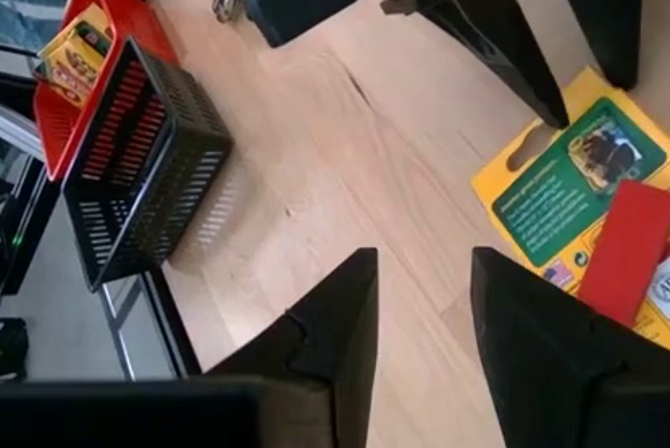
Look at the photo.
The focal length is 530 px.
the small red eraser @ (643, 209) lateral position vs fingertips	right by 8.3 cm
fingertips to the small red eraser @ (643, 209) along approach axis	7.4 cm
